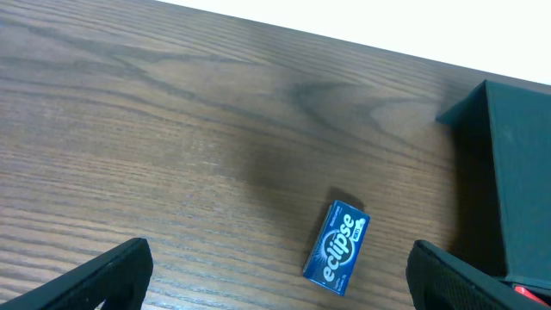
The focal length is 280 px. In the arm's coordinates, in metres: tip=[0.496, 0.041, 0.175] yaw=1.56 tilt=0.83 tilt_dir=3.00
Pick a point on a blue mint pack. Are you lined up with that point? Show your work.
Blue mint pack: at (328, 269)
Going straight down, the gripper lands at: (249, 259)
Offset right in the picture: about 0.069 m
Offset up in the picture: about -0.008 m
Picture right, in the arm's axes = (cos(yaw), sin(yaw)) = (cos(1.56), sin(1.56)) = (0.011, 1.000)
Picture up, in the arm's axes = (-sin(yaw), cos(yaw)) = (-1.000, 0.011)
Move = offset right * picture right + offset up * picture up = 0.069 * (0.011, 1.000) + (-0.008) * (-1.000, 0.011) = (0.009, 0.069) m
New position = tip + move = (0.496, 0.041) + (0.009, 0.069) = (0.505, 0.110) m
Distance to move = sqrt(0.009^2 + 0.069^2) = 0.070 m
Lined up (within 0.02 m)? 0.070 >= 0.02, so no
